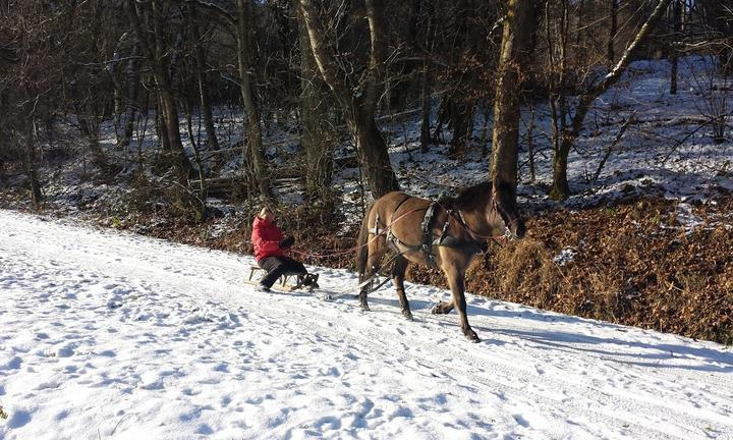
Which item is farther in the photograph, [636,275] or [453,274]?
[636,275]

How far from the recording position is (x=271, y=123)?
1966cm

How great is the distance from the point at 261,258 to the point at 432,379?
15.2 feet

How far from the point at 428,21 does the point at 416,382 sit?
655 inches

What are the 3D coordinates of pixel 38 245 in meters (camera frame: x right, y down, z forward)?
(-7.88, 0.62, 11.98)

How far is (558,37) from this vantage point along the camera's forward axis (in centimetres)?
1255

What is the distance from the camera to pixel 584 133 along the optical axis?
1669 cm

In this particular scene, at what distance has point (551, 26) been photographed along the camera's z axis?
13453 millimetres

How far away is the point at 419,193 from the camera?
15.2 m

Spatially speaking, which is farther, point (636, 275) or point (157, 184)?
point (157, 184)

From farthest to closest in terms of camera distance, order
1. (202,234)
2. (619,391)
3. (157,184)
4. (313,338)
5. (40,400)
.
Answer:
(157,184) > (202,234) > (313,338) > (619,391) > (40,400)

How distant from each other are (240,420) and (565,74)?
11060mm

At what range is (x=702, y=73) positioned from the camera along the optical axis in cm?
1611

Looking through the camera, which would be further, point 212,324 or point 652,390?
point 212,324

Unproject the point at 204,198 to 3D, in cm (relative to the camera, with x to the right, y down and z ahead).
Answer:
(-585, -79, 1797)

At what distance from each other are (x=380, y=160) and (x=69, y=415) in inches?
385

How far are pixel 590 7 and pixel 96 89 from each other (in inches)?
922

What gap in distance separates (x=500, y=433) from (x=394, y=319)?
11.2 ft

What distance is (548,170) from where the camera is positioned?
14797 millimetres

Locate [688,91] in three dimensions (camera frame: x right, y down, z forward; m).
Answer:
(11.88, -4.75, 18.39)

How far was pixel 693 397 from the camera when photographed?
502cm

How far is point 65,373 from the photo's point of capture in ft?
14.3

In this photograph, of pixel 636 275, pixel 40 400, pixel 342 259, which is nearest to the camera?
pixel 40 400
